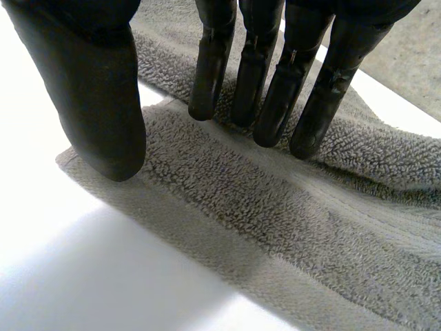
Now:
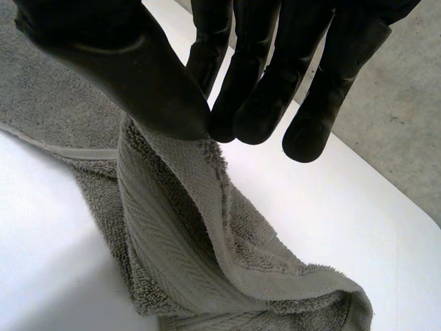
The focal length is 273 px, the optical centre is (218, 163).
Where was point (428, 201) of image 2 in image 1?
out of view
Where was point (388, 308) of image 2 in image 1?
out of view
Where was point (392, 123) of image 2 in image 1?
out of view
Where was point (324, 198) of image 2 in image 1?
out of view
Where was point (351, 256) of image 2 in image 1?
out of view
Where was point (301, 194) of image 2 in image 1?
out of view
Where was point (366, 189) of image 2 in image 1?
out of view
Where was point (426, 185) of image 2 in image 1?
out of view
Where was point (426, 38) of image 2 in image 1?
out of view
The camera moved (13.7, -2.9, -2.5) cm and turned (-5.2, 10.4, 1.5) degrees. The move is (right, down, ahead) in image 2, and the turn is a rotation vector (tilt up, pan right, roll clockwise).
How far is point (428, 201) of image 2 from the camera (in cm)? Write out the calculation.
Match in image 1: out of view, so can't triangulate
Estimated depth ≈ 58.6 cm
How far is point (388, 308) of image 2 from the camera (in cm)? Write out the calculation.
Match in image 1: out of view, so can't triangulate
Estimated depth ≈ 29.6 cm
